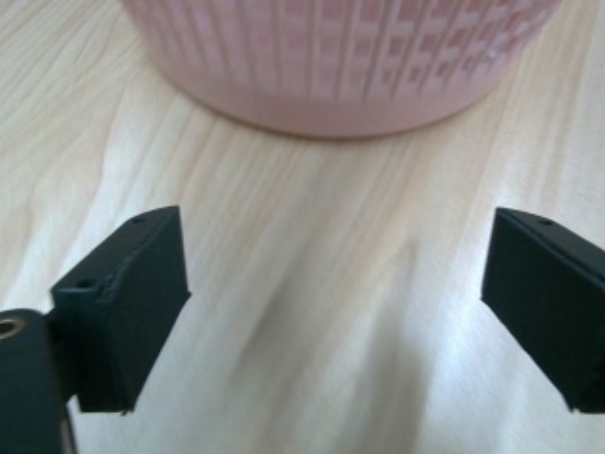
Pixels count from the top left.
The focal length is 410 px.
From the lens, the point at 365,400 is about 125 millimetres away.
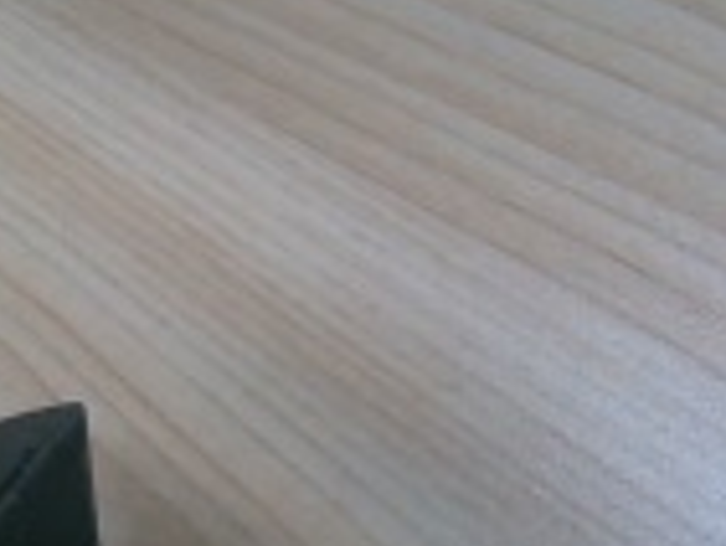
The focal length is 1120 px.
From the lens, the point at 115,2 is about 150 millimetres away.
